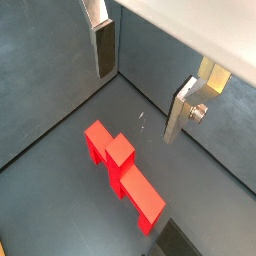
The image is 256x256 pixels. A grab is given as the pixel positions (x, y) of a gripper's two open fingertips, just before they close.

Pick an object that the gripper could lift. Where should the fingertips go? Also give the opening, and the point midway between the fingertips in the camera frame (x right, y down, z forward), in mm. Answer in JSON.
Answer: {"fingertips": [[102, 166], [137, 159]], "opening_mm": 55, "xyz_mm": [-7, 39, 241]}

